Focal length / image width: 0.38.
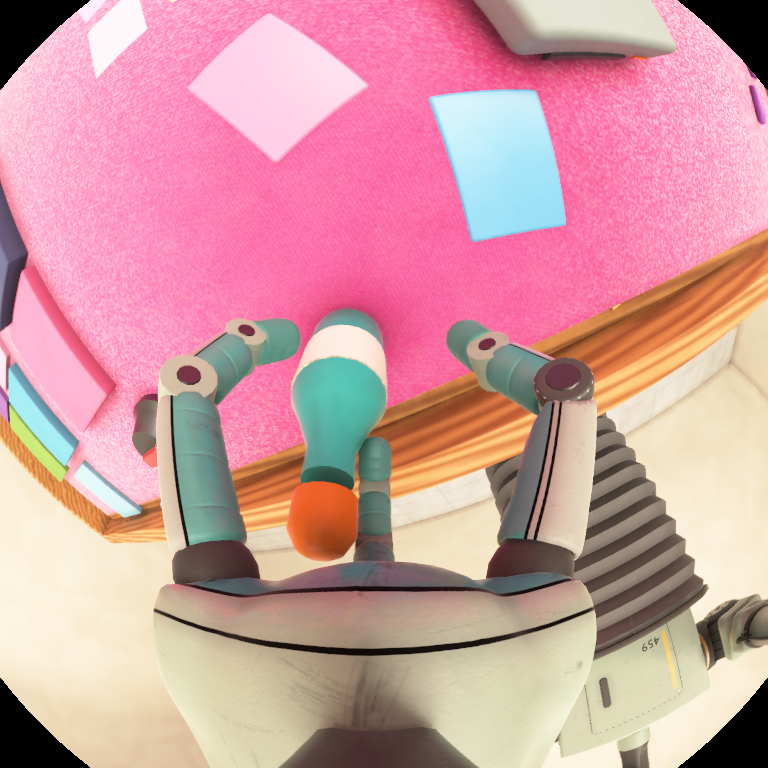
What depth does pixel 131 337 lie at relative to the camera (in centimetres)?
22.8

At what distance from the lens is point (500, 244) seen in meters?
0.197

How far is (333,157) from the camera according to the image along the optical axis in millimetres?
157

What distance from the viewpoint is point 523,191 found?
0.553ft

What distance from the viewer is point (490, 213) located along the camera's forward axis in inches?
7.13

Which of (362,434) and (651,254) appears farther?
(651,254)

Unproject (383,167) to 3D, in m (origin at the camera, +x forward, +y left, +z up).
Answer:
(0.164, 0.000, 0.150)

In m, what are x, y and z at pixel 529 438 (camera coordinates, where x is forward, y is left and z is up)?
(0.066, -0.036, -0.014)

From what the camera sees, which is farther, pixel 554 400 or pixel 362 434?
pixel 362 434

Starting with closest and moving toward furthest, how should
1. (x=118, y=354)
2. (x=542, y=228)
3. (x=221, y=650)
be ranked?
(x=221, y=650)
(x=542, y=228)
(x=118, y=354)

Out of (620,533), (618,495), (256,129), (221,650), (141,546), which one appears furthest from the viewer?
(141,546)

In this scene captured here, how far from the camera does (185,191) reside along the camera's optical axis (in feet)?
0.514

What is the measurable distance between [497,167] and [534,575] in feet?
0.762

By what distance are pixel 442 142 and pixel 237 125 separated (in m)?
0.149

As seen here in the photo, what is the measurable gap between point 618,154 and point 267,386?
400 millimetres

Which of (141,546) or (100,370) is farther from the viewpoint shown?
(141,546)

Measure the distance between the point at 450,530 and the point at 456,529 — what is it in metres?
0.043

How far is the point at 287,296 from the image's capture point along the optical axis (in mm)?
219

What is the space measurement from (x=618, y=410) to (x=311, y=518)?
1.947m

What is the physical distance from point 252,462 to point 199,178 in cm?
32.4

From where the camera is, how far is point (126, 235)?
0.546 ft

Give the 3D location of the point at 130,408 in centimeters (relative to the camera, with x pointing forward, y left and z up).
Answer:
(28.6, 34.0, -3.3)

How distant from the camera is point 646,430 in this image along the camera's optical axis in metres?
1.430
